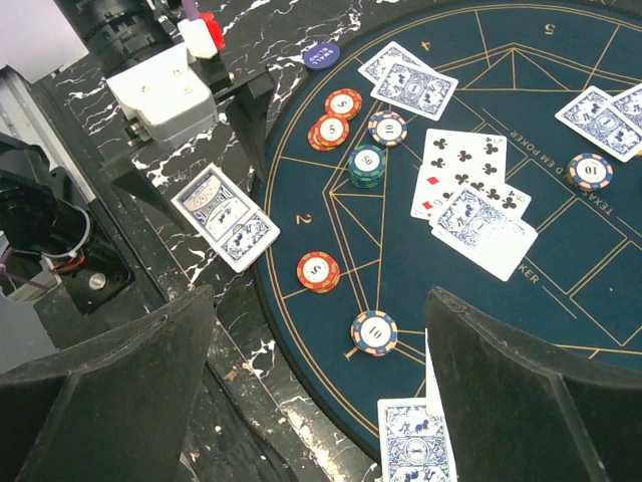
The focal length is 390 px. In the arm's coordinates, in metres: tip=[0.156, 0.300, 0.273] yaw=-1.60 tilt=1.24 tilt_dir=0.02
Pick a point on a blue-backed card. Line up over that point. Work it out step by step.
Blue-backed card: at (411, 87)
Spot straight below the gripper: (353, 359)
Offset right in the image ≈ 0.080 m
Offset up in the image ≈ 0.314 m
Image right, in the arm's axes = (cos(yaw), sin(yaw)) = (cos(-1.60), sin(-1.60)) = (-0.029, -1.000)
Image up, in the arm's axes = (-sin(yaw), cos(yaw)) = (1.000, -0.029)
Move = offset right * image right + offset up * image up = 0.080 * (-0.029, -1.000) + 0.314 * (1.000, -0.029) = (0.312, -0.089) m
New position = tip + move = (0.156, 0.300) + (0.312, -0.089) = (0.468, 0.211) m
Distance to move = sqrt(0.312^2 + (-0.089)^2) = 0.324 m
Lined up before moving (within 0.02 m)? 0.324 >= 0.02, so no
